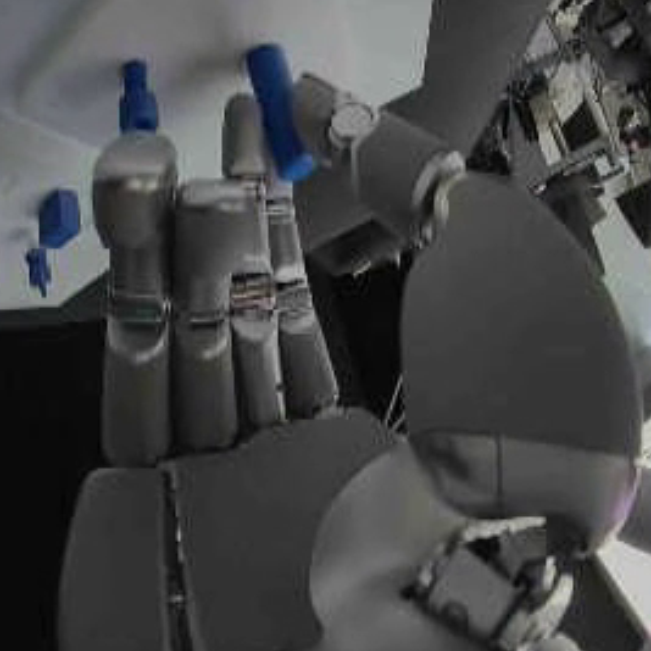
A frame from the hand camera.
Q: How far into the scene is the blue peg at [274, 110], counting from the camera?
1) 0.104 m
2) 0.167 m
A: 1) 0.104 m
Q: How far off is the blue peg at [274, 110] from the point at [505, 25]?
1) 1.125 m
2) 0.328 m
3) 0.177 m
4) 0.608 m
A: 3) 0.177 m
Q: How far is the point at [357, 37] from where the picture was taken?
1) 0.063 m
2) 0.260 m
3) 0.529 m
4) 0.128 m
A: 4) 0.128 m
